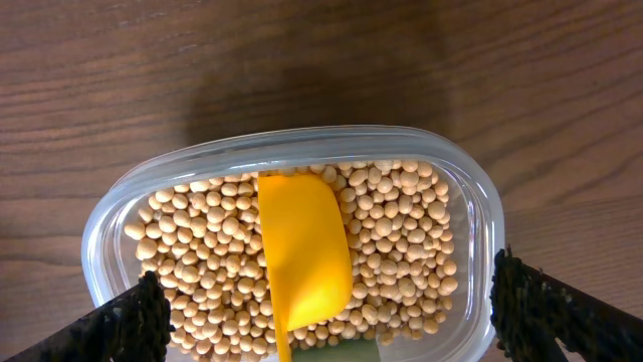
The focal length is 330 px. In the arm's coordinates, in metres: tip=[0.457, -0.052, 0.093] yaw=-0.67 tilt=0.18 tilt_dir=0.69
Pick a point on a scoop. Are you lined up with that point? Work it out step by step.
Scoop: pixel (302, 226)
Spot straight below the gripper: (315, 243)
Offset right in the picture: about -0.005 m
Offset up in the picture: about 0.006 m
Picture right, in the arm's axes = (cos(yaw), sin(yaw)) = (cos(-0.67), sin(-0.67)) = (0.784, -0.621)
Picture up, in the arm's axes = (-sin(yaw), cos(yaw)) = (0.621, 0.784)
Move = offset right * picture right + offset up * picture up = -0.005 * (0.784, -0.621) + 0.006 * (0.621, 0.784) = (0.000, 0.008) m
New position = tip + move = (0.457, -0.052) + (0.000, 0.008) = (0.457, -0.044) m
Length of the move = sqrt(0.000^2 + 0.008^2) = 0.008 m
Lined up (within 0.02 m)? 0.008 < 0.02, so yes
